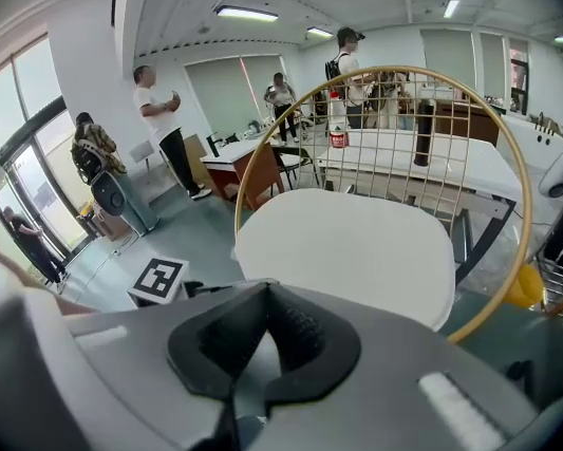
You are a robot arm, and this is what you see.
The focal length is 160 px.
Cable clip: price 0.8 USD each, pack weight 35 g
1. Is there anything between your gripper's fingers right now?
No, nothing appears to be held
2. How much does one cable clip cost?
0.8 USD
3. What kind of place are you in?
You are in a bright indoor room with desks, large windows and several people standing around.
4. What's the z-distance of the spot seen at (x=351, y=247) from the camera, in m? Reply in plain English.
The spot seen at (x=351, y=247) sits 0.274 m from the camera.
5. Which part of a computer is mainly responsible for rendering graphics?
The GPU
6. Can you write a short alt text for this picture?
A wide-angle view past a robot gripper shows a white seat, a round gold wire grid and people standing in a room.
